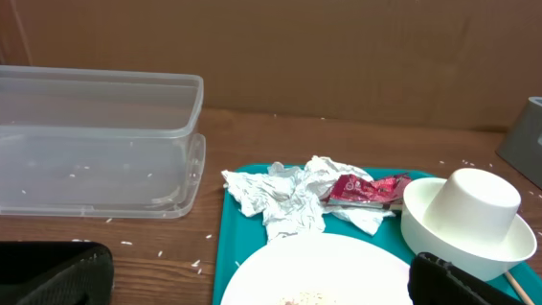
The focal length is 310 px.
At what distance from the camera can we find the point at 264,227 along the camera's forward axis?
1.113ft

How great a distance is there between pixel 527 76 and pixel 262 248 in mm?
619

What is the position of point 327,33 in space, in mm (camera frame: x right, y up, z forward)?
(98, 205, 539)

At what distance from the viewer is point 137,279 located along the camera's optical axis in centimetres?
27.2

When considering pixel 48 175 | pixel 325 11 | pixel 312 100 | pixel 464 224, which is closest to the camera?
pixel 464 224

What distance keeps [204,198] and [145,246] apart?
9.3 cm

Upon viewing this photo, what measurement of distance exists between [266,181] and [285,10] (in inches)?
12.04

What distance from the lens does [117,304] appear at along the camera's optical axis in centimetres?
25.0

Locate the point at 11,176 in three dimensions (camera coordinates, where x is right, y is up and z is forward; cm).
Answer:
(-26.9, -2.5, 31.2)

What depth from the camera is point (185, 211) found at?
34.5 cm

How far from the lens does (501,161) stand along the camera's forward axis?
53.1cm

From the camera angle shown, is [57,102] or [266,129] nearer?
[57,102]

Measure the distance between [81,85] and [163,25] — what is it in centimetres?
18.3

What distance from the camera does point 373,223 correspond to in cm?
34.2

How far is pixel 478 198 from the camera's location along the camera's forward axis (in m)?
0.278

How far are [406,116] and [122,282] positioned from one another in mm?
569

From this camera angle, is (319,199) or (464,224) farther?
(319,199)

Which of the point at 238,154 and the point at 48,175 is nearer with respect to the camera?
the point at 48,175

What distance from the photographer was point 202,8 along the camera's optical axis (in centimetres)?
51.6

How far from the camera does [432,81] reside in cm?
58.9

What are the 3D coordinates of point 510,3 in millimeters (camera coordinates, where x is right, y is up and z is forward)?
(395, 246, 521)

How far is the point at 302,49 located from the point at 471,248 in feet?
1.314

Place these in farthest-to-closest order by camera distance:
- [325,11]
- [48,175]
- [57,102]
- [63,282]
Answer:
[325,11]
[57,102]
[48,175]
[63,282]
